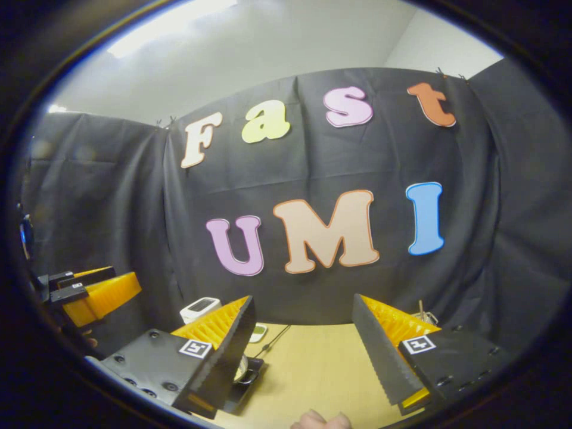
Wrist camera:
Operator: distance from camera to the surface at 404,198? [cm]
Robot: 61cm
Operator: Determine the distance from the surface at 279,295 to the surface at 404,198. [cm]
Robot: 69cm
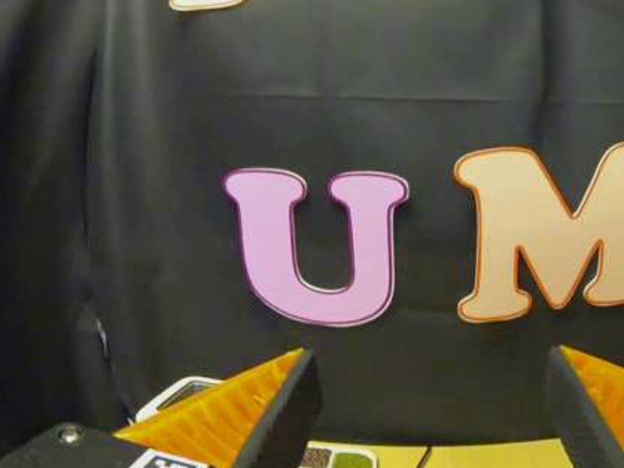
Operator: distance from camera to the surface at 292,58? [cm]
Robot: 74cm
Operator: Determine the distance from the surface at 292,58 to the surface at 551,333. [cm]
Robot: 66cm
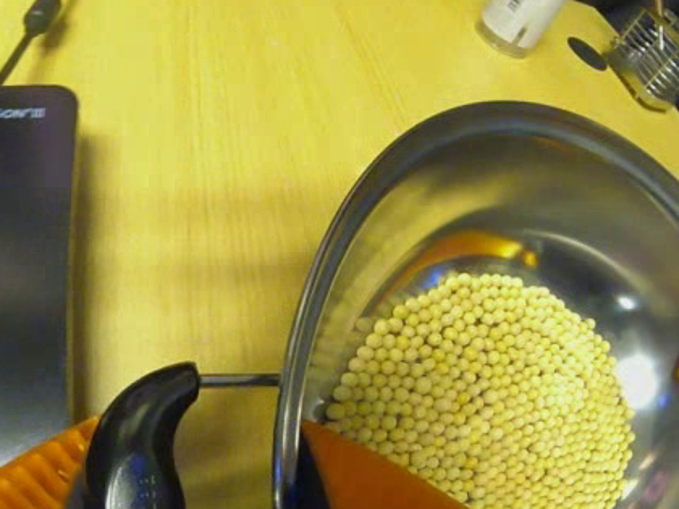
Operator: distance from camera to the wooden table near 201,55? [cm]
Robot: 30cm
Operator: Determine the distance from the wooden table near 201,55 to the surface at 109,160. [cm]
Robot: 11cm
